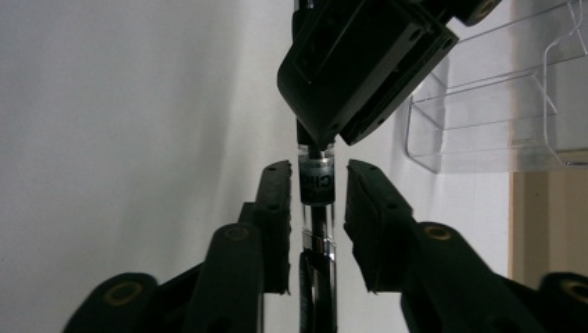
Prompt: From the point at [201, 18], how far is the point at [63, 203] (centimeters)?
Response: 9.2 centimeters

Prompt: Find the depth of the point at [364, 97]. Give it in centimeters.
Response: 7.2 centimeters

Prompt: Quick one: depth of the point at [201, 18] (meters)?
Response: 0.132 meters

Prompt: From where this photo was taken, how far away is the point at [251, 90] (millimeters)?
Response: 147 millimeters

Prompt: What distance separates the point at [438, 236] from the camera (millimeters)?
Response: 62 millimeters

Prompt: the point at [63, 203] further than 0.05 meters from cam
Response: yes

